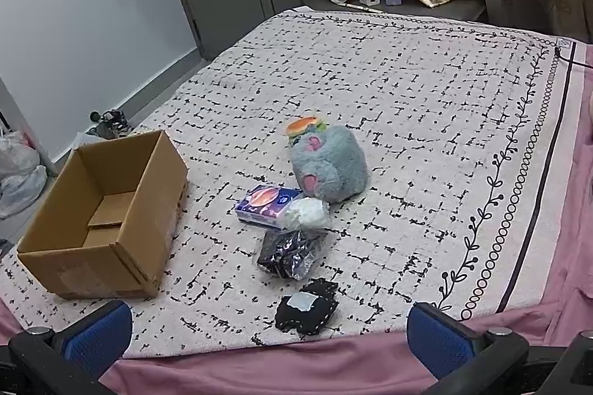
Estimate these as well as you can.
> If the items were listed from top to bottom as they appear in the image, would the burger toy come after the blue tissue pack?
No.
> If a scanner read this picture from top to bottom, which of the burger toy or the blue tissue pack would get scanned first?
The burger toy.
